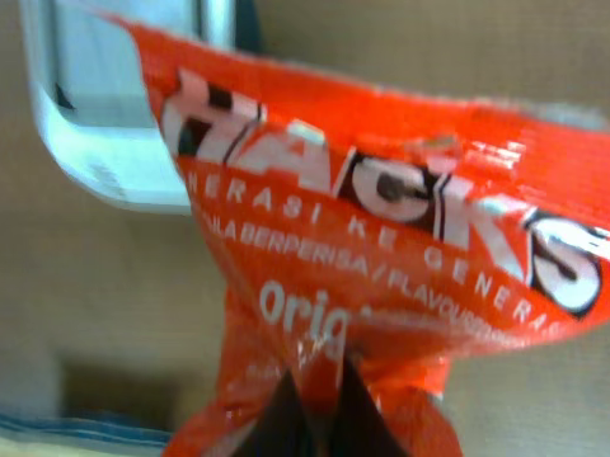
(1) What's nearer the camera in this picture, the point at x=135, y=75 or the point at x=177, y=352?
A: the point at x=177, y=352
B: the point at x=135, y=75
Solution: B
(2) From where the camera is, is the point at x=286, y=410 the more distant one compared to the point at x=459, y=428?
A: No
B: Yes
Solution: A
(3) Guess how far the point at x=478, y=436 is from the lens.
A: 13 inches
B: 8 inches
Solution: B
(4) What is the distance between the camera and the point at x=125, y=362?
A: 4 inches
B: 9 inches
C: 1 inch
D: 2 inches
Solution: B
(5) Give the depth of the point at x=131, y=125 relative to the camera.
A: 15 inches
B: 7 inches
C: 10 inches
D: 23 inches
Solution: B
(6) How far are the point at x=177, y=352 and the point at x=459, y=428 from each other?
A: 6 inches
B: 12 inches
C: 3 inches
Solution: A
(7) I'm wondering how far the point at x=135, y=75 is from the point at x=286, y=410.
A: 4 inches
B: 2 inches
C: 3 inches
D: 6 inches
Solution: D
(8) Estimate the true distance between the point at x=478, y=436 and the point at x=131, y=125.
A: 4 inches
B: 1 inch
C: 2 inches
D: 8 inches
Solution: D
